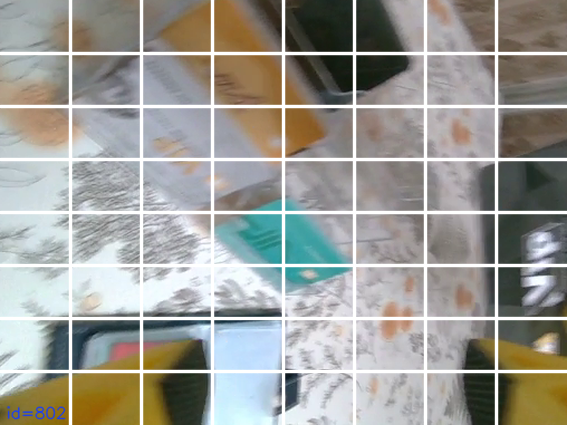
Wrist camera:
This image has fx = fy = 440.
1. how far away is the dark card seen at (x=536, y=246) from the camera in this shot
about 14.2 cm
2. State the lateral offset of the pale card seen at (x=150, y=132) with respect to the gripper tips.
8.9 cm to the left
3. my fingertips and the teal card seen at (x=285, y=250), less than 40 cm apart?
yes
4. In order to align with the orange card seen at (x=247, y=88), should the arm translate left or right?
left
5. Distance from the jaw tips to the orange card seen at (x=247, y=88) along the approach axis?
about 14.1 cm
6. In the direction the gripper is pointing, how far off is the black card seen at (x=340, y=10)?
about 16.4 cm
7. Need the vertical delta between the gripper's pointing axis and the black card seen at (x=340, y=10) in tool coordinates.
6.3 cm up
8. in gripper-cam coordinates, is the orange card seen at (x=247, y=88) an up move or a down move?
up
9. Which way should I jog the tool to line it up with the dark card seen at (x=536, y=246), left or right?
right
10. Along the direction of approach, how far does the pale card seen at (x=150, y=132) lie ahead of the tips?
about 13.6 cm
